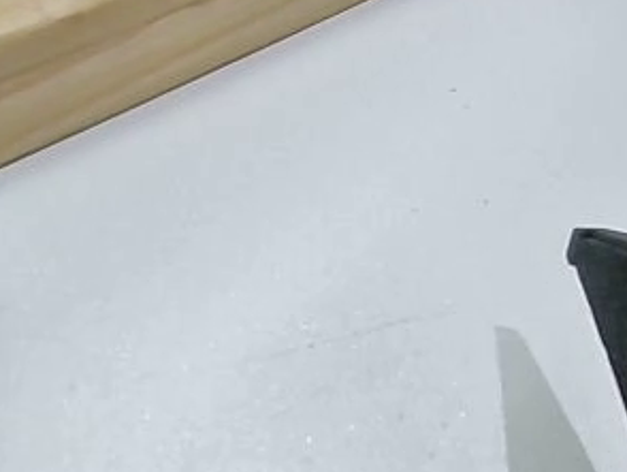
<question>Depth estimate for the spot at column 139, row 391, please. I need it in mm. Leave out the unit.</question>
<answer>99</answer>
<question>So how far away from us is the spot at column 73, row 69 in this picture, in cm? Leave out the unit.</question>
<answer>11.5</answer>
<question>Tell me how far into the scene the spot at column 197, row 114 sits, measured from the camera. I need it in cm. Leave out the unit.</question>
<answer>13.2</answer>
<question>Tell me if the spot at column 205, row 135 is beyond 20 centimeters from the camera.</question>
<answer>No.</answer>
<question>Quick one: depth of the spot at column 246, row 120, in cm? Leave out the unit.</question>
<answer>13.3</answer>
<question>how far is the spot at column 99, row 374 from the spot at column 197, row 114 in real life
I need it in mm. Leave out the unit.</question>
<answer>57</answer>
